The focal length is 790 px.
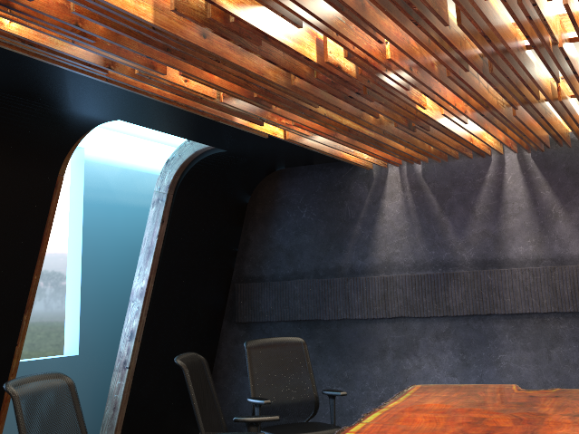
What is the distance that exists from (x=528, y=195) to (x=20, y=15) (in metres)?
5.97

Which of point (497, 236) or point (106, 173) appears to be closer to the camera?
point (497, 236)

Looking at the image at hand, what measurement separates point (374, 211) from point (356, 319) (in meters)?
1.20

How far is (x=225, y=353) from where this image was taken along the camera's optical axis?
981cm

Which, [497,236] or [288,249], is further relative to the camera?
[288,249]

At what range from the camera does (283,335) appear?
9491 millimetres

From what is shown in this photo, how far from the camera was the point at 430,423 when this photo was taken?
15.3 feet

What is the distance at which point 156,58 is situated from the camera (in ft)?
15.1

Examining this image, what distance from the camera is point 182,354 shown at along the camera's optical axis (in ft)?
16.4

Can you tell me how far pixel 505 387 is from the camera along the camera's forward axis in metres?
6.22

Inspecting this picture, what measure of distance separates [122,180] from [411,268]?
3560 mm

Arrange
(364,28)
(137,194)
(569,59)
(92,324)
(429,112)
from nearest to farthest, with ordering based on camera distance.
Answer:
(364,28), (569,59), (429,112), (92,324), (137,194)

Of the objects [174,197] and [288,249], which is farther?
[288,249]

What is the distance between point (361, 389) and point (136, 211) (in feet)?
11.0

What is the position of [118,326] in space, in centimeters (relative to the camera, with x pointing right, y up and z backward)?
(-195, -122, -941)

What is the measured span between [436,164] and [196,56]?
4.74 meters

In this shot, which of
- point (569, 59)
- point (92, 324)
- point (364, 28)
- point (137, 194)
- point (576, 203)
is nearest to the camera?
point (364, 28)

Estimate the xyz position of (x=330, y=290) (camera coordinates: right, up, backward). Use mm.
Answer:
(464, -813, -9242)

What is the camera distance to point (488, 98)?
5.95m

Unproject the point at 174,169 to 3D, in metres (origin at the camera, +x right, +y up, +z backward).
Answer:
(-1.20, 0.49, -8.35)

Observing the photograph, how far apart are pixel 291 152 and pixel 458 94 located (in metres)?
3.07

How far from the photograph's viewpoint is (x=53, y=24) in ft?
12.9

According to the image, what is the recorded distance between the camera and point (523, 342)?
828cm
